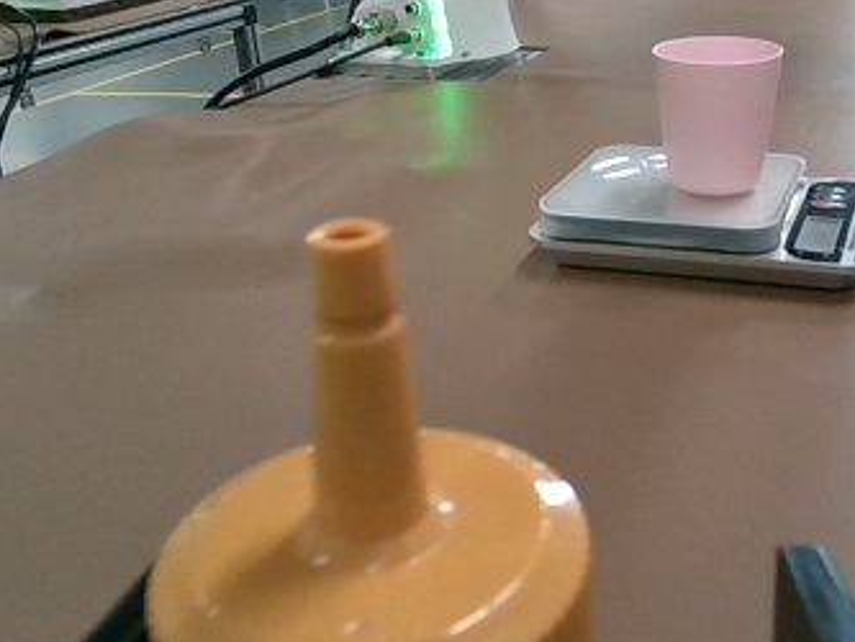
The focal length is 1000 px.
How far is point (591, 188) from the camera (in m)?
0.621
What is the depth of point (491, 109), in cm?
98.4
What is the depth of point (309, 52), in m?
1.114
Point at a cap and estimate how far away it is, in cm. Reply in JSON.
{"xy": [371, 617], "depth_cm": 10.9}
